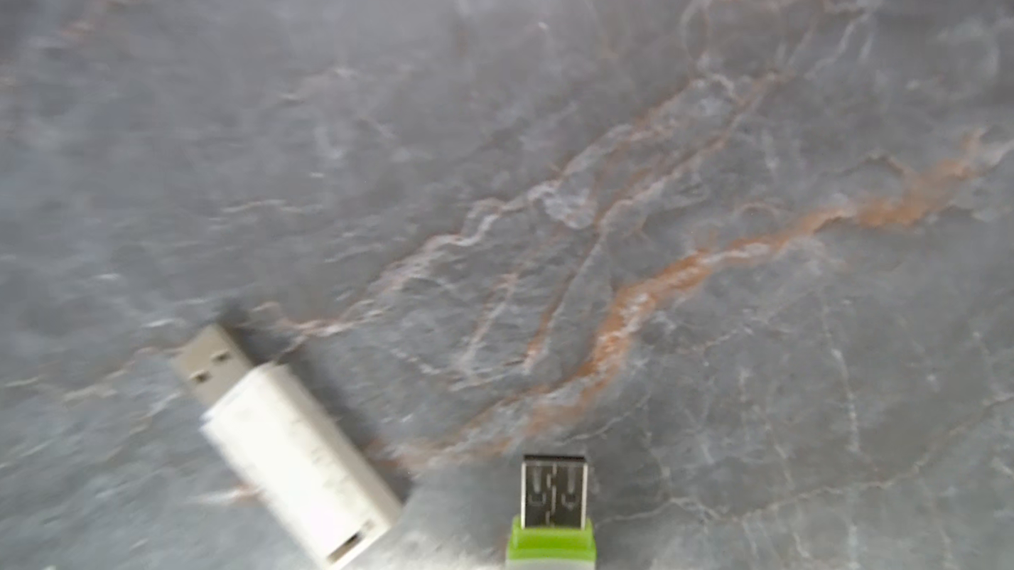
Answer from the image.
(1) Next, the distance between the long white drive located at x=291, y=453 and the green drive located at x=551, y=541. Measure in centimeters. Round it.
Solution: 6 centimeters
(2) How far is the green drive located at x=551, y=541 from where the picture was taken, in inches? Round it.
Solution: 4 inches
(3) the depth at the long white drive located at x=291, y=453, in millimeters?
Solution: 98 millimeters
